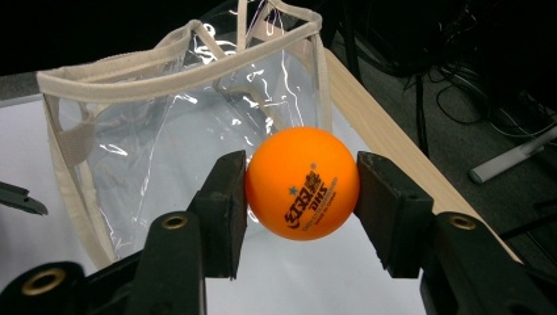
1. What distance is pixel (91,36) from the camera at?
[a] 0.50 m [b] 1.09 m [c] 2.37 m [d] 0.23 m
[b]
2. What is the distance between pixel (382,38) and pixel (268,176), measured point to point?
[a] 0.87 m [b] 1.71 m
[b]
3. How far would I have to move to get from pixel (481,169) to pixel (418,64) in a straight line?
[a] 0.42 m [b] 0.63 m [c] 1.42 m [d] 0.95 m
[b]
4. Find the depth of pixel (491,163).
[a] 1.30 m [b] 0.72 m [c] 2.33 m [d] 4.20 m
[a]
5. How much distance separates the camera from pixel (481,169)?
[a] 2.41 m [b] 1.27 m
[b]
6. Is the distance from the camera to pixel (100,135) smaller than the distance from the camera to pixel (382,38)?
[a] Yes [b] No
[a]
